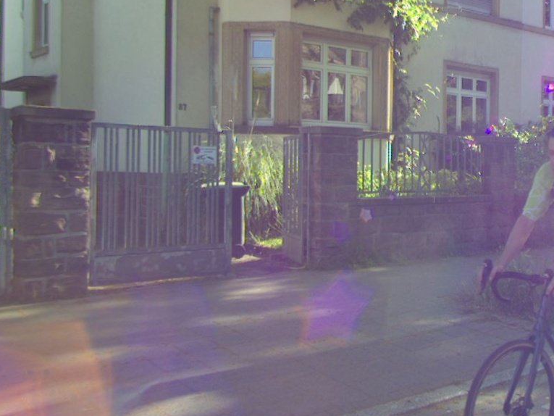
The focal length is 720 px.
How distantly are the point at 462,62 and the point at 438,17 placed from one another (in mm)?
1305

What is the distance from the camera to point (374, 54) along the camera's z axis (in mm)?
14546

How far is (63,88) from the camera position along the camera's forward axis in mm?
16927

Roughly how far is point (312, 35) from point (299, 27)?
428 millimetres

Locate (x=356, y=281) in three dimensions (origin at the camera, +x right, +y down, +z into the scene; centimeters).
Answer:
(92, 81, 826)

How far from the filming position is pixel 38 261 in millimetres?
7564

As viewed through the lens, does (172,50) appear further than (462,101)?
No

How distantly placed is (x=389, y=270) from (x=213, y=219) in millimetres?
2203

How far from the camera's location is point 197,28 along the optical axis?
13743 millimetres

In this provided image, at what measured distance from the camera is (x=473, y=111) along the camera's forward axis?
18.1 meters

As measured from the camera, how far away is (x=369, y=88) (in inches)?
577

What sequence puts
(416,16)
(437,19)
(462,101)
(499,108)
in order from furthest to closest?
(462,101)
(499,108)
(437,19)
(416,16)

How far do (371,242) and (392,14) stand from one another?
624cm

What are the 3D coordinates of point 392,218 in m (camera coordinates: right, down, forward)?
(1.60, 0.15, 9.89)

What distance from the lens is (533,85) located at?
19.1 metres

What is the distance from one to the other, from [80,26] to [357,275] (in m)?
10.9

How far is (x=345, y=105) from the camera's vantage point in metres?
18.0

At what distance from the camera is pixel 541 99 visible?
19278 mm

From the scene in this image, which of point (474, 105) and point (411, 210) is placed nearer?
point (411, 210)

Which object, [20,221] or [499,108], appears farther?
[499,108]

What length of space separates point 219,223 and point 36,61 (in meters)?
11.3

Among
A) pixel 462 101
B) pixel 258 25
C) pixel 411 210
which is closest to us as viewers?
pixel 411 210

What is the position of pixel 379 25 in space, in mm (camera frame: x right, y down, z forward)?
(2094, -3591, 14477)
